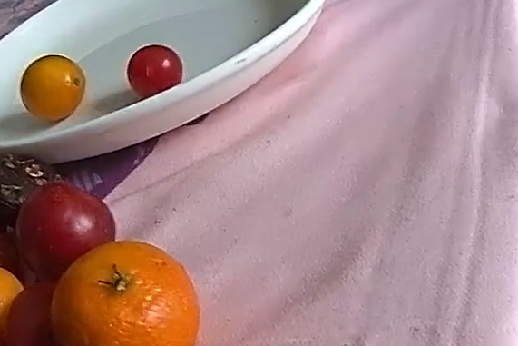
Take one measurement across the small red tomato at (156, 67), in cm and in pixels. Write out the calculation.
Physical size ~ 3.0 cm
Edge pixels: (127, 79), (179, 58)
Apparent size = sqrt((179 - 127)**2 + (79 - 58)**2) = 56 px
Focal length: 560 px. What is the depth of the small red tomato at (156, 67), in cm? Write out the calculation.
Depth = focal length * physical size / apparent size = 560 * 3.0 / 56 = 30.0 cm
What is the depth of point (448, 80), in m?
0.24
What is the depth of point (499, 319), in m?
0.14
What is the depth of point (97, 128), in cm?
23.2
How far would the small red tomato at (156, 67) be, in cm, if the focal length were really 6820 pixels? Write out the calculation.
Depth = focal length * physical size / apparent size = 6820 * 3.0 / 56 = 365.4 cm
